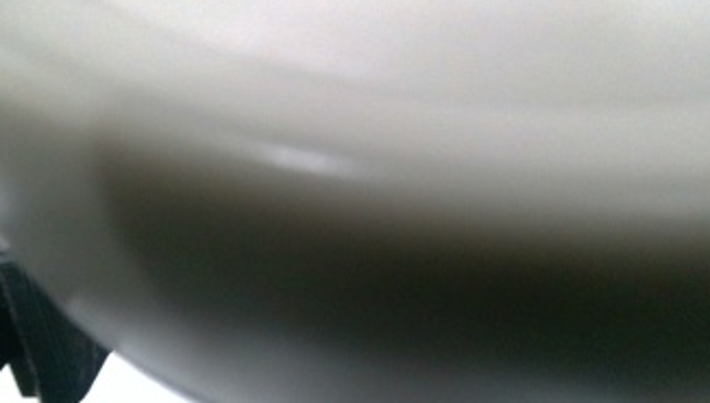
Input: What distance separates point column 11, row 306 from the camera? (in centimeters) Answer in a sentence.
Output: The depth of point column 11, row 306 is 7.1 cm.
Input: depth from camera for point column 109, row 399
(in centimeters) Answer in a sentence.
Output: The distance between the lens and point column 109, row 399 is 17.7 cm.
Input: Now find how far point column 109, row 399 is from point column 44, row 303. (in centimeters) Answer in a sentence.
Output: The straight-line distance between point column 44, row 303 and point column 109, row 399 is 12.9 cm.
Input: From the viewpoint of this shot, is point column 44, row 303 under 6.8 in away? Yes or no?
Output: yes
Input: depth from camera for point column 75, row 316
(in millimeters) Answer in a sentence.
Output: The estimated depth of point column 75, row 316 from the camera is 78 mm.
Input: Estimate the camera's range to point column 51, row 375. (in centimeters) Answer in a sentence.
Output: Relative to the camera, point column 51, row 375 sits at a depth of 7.4 cm.
